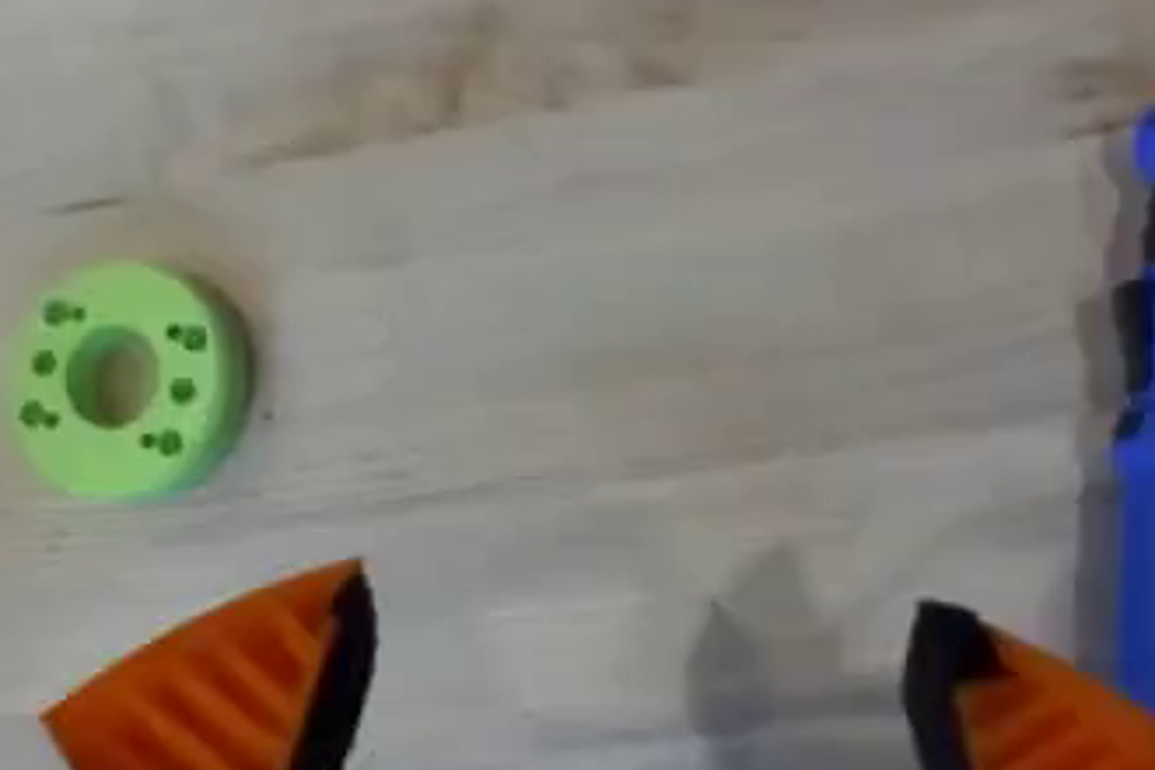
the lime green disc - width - 9.0 cm
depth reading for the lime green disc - 47.7 cm
